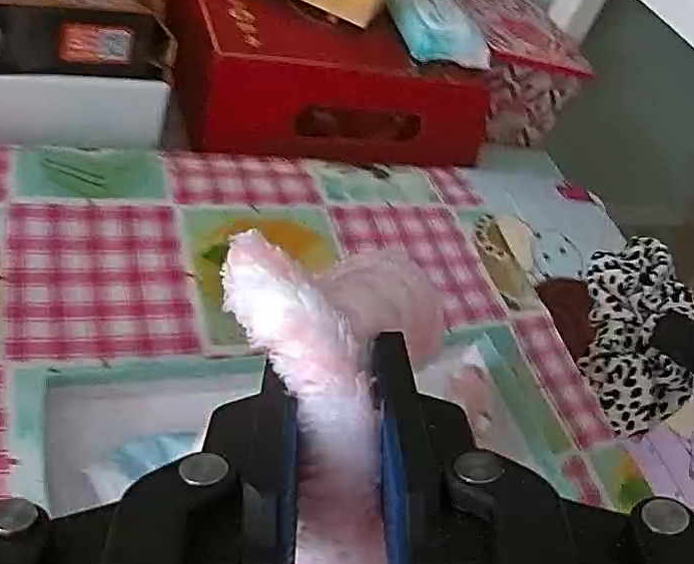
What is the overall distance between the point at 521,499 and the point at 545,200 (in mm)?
586

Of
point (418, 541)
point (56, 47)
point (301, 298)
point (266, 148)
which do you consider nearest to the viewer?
point (418, 541)

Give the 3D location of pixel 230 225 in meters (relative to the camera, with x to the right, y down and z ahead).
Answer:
(-0.086, -0.041, 0.448)

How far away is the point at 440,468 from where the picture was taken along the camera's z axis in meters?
0.085

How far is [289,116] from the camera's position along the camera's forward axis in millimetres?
580

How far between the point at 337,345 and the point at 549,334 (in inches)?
16.86

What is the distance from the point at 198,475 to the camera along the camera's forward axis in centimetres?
7.8

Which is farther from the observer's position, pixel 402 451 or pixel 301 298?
pixel 301 298

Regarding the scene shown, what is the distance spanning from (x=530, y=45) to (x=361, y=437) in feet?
2.450

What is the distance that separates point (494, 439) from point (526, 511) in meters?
0.347

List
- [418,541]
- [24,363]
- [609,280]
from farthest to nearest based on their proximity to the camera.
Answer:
[24,363] → [609,280] → [418,541]

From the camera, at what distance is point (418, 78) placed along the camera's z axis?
62.3 cm

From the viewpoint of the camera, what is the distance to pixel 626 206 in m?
1.472

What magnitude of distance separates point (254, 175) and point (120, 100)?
0.130 meters

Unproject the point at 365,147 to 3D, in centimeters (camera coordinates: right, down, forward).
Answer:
(1.9, -14.1, 63.7)

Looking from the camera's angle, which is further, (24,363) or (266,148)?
(266,148)

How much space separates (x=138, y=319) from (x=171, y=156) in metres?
0.160

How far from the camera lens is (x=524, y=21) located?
779 millimetres

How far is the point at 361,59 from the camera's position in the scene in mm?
606

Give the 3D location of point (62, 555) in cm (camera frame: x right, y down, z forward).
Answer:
(-3.5, 3.6, 6.7)

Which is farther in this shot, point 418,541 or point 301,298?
point 301,298

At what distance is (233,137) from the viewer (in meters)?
0.563

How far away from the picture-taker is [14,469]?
11.21 inches
